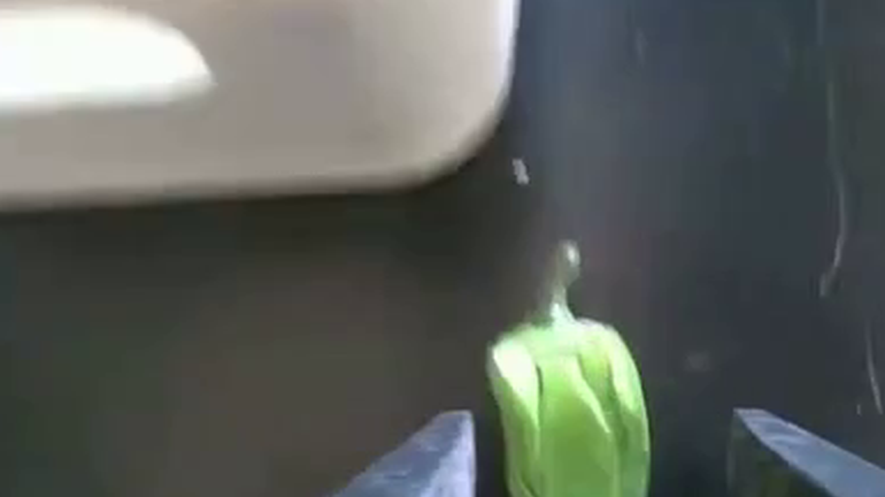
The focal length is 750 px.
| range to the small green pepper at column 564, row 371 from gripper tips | 1.3 centimeters |
